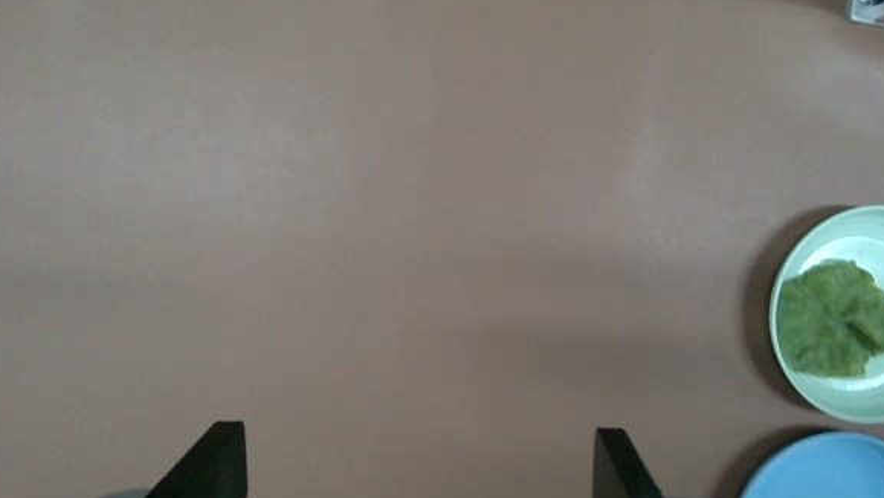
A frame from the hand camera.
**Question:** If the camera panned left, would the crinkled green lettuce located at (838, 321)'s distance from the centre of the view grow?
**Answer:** yes

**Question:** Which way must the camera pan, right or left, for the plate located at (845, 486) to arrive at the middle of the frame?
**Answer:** right

